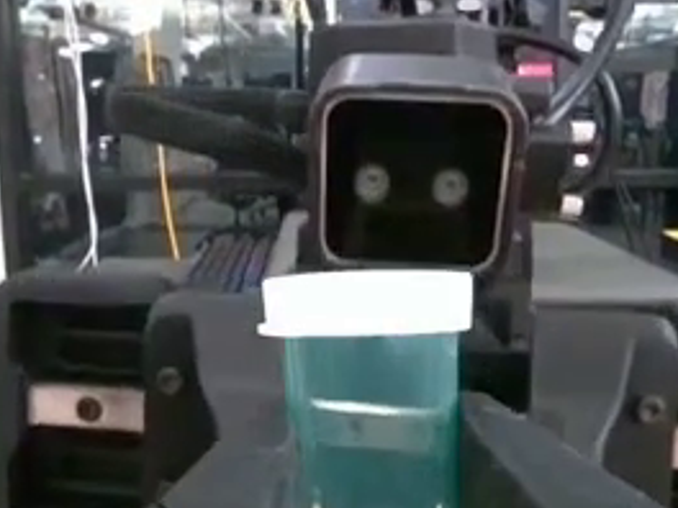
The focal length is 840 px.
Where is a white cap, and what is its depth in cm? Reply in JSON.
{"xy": [327, 304], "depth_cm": 9.8}
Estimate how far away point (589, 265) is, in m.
1.011
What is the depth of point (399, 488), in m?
0.099
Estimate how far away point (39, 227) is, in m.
3.805
